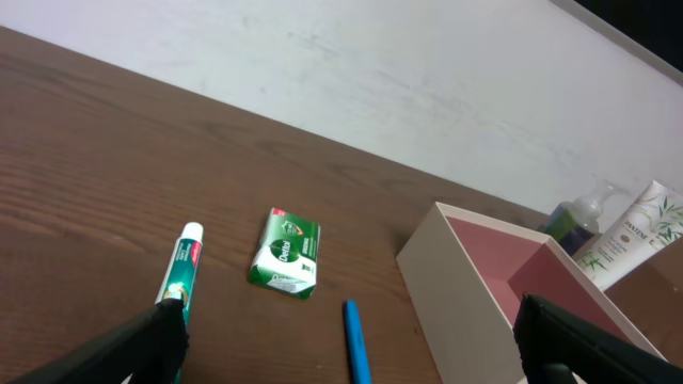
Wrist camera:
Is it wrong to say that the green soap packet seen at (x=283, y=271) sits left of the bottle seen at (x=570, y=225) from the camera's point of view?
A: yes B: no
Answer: B
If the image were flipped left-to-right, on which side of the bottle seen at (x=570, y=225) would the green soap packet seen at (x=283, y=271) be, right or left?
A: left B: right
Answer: B
